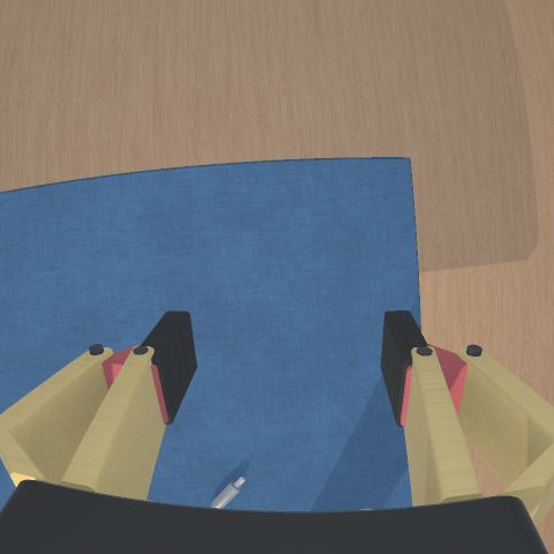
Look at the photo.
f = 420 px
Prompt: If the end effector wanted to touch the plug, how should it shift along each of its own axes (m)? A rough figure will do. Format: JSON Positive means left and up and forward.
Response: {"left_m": 0.07, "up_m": -0.22, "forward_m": 0.12}

